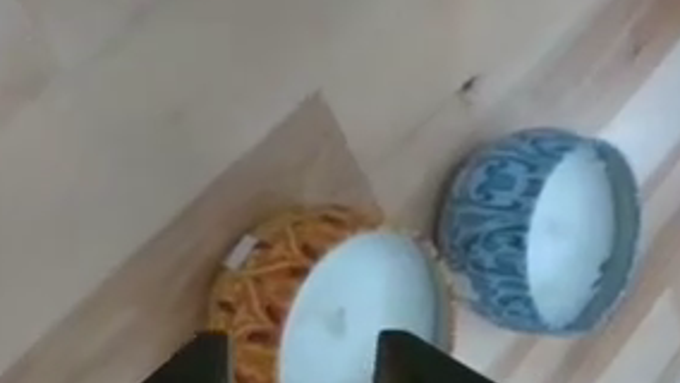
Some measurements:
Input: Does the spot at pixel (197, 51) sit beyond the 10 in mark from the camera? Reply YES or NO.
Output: NO
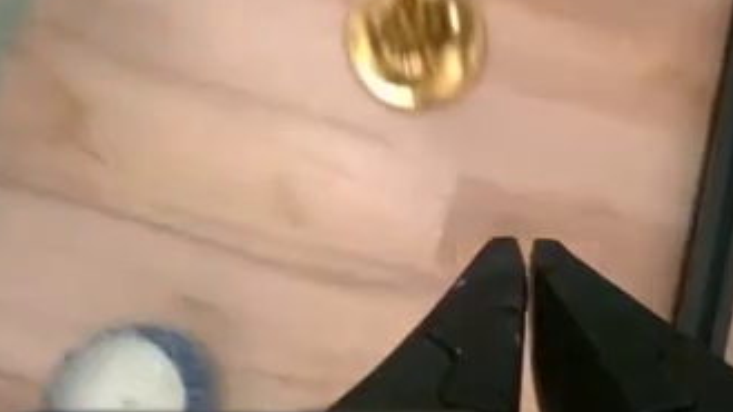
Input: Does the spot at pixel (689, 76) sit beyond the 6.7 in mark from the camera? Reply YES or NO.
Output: YES
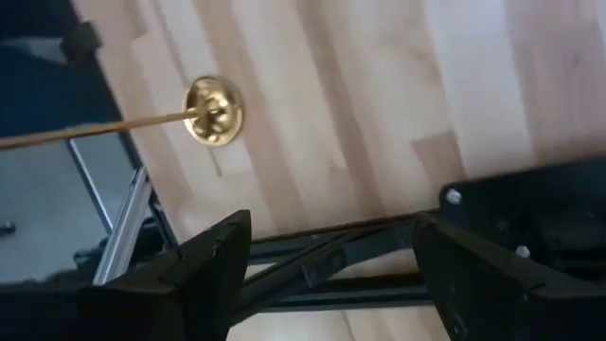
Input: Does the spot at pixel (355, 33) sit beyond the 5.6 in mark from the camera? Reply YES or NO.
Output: YES
